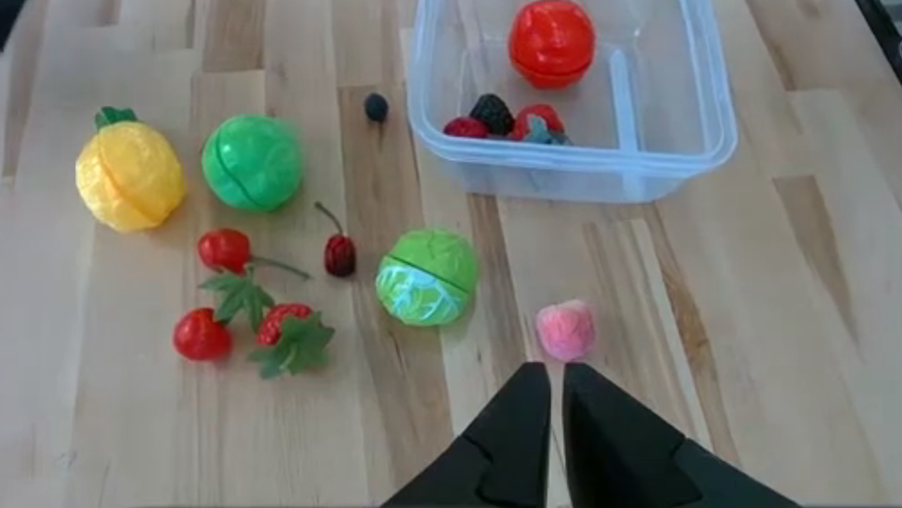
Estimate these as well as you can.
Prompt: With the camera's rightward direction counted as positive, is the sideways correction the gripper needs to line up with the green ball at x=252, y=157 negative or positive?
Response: Negative.

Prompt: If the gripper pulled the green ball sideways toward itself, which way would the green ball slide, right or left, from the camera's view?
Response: Right.

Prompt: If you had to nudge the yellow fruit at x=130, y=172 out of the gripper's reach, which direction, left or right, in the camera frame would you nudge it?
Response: Left.

